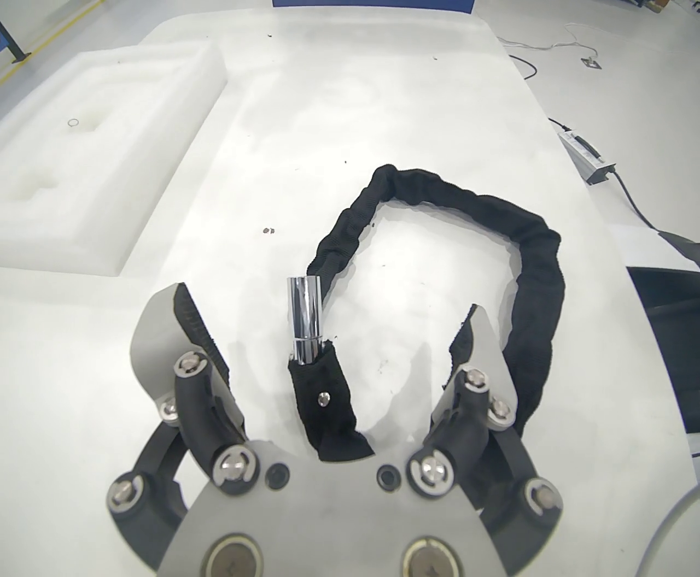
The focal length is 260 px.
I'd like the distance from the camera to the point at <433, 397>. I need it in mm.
156 mm
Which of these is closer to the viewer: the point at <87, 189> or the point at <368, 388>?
The point at <368, 388>
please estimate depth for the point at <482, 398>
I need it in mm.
78 mm
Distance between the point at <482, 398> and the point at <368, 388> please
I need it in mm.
88 mm
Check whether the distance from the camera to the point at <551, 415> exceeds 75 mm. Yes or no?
Yes
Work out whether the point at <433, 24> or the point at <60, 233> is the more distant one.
The point at <433, 24>
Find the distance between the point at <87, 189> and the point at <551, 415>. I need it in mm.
354 mm
